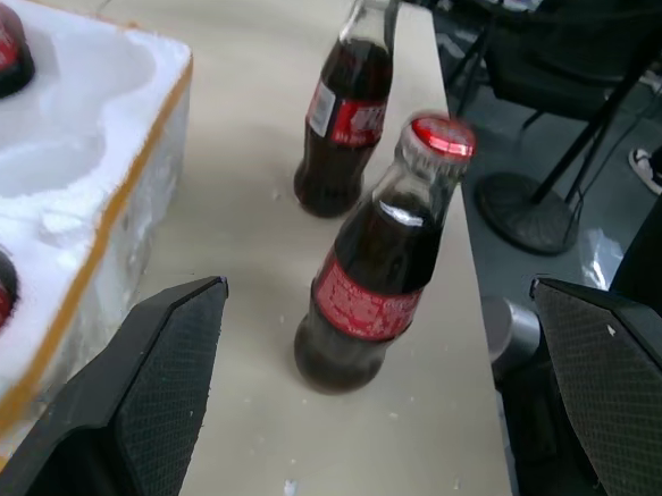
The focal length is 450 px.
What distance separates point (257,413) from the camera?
248 millimetres
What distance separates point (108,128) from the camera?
228 millimetres
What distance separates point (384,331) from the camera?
210 millimetres
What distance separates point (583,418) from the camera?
80 millimetres
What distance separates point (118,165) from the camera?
214 millimetres
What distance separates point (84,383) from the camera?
62 millimetres
